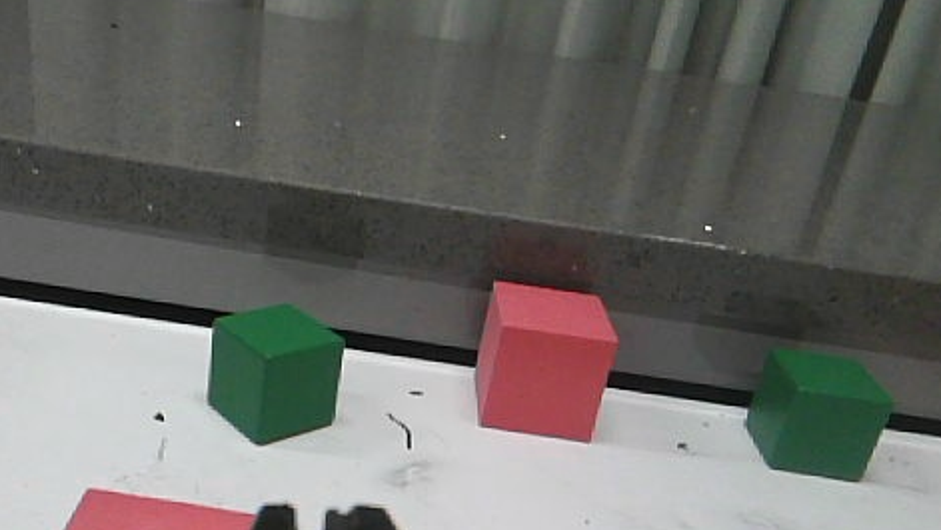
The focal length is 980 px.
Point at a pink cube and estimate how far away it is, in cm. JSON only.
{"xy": [546, 349], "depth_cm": 49.8}
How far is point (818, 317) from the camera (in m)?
0.56
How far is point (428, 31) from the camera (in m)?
1.14
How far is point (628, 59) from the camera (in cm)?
114.7
